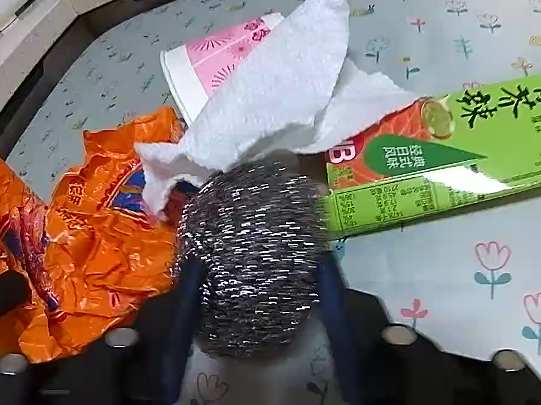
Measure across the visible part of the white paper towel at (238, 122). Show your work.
Real size: about 12.8 cm
Opposite edges: (145, 182), (345, 55)
Size in pixels = sqrt((345 - 145)^2 + (182 - 55)^2) = 237 px
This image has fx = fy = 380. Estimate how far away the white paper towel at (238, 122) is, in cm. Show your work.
Distance = focal length * real size / size in pixels = 380 * 12.8 / 237 = 20.5 cm
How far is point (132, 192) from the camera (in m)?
0.196
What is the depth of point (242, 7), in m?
0.350
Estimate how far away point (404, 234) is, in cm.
15.2
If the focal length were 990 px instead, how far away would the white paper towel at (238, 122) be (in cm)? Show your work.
Distance = focal length * real size / size in pixels = 990 * 12.8 / 237 = 53.5 cm
